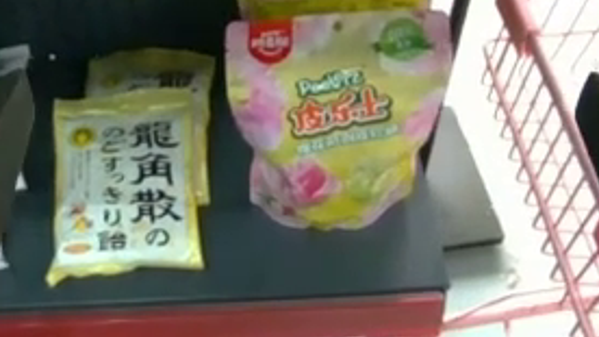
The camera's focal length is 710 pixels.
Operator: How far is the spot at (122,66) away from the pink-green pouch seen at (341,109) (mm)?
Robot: About 273 mm
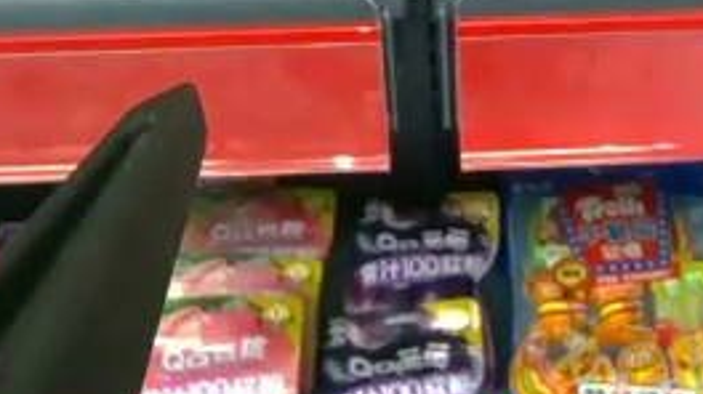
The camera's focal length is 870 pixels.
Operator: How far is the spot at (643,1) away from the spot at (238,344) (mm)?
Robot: About 428 mm
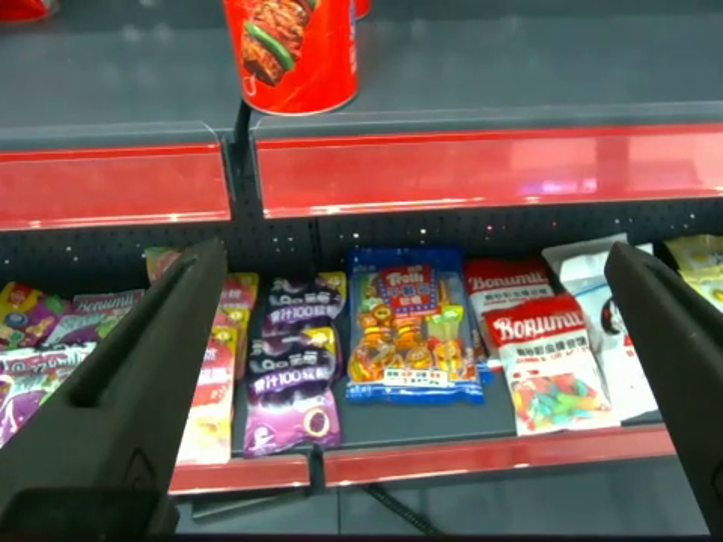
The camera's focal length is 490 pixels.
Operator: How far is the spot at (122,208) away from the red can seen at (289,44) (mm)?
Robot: About 120 mm
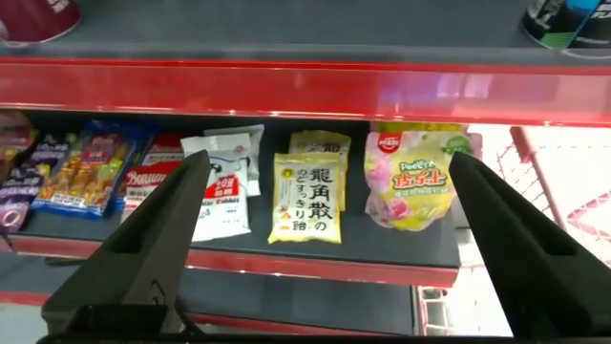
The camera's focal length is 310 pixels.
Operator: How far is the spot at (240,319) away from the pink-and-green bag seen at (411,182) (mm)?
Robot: About 671 mm
